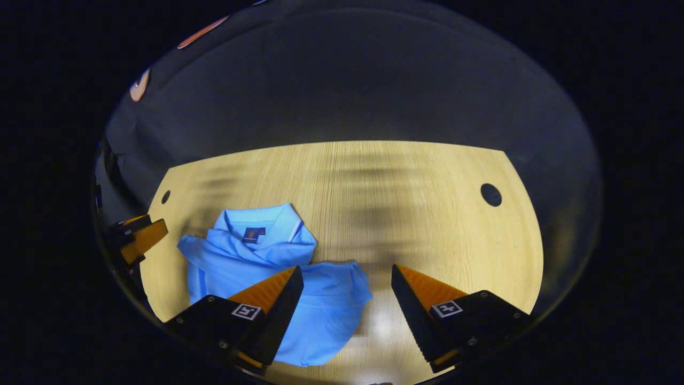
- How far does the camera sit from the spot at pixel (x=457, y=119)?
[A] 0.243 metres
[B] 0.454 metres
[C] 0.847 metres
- A
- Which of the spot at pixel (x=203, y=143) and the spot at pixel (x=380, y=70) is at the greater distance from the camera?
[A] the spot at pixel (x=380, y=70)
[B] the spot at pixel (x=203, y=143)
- B
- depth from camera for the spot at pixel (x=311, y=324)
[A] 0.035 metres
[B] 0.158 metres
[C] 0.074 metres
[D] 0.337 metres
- B
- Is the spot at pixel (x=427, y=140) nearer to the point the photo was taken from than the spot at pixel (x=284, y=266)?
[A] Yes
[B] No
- B
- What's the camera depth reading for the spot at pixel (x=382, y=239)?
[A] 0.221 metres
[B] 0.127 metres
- A
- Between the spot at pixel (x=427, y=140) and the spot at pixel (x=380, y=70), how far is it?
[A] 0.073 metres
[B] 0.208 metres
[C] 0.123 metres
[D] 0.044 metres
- B
